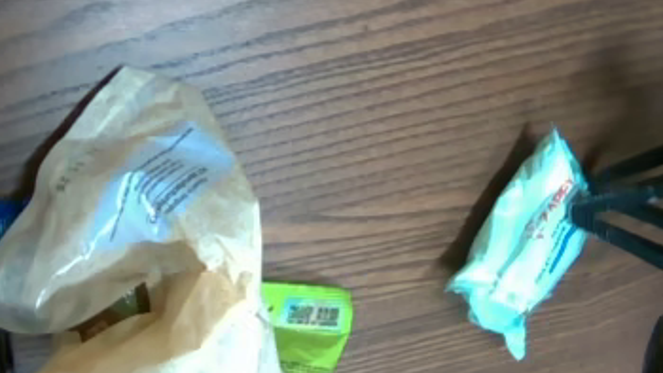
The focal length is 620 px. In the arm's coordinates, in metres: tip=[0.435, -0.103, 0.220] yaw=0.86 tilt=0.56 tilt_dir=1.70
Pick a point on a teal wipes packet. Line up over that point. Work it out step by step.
Teal wipes packet: pixel (527, 245)
Spot straight below the gripper: (150, 197)
Error right in the image: about 0.229 m
Error up in the image: about -0.047 m
Image right, in the arm's axes = (cos(yaw), sin(yaw)) = (cos(0.86), sin(0.86)) = (0.652, 0.758)
Image up, in the arm's axes = (-sin(yaw), cos(yaw)) = (-0.758, 0.652)
Move = error right * image right + error up * image up = 0.229 * (0.652, 0.758) + (-0.047) * (-0.758, 0.652) = (0.185, 0.143) m
Target = tip + move = (0.435, -0.103) + (0.185, 0.143) = (0.620, 0.040) m
Length of the move = sqrt(0.185^2 + 0.143^2) = 0.234 m
Lined up before the move (within 0.02 m)? 0.234 >= 0.02, so no
